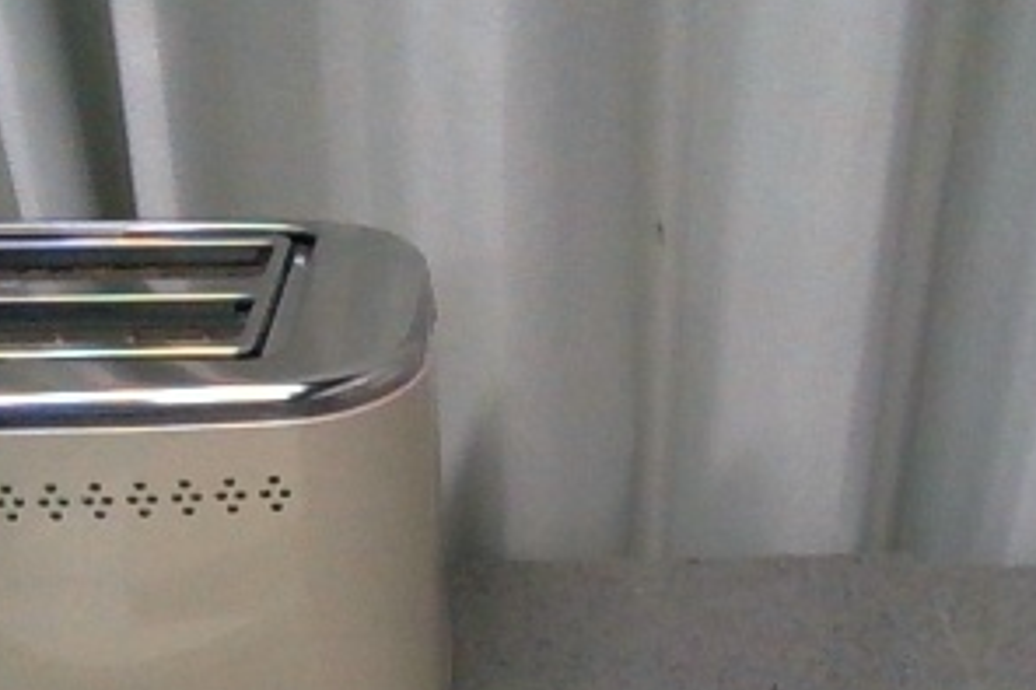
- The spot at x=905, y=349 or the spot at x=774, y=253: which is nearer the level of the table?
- The spot at x=905, y=349.
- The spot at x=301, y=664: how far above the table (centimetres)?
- 8.4 centimeters.
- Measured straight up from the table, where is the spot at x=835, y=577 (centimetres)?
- 0.0 centimeters.
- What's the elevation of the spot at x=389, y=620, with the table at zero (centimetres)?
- 9.0 centimeters.
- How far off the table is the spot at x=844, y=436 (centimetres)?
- 6.4 centimeters.
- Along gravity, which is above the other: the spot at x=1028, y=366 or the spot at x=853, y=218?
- The spot at x=853, y=218.
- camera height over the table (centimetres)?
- 35.4 centimeters.
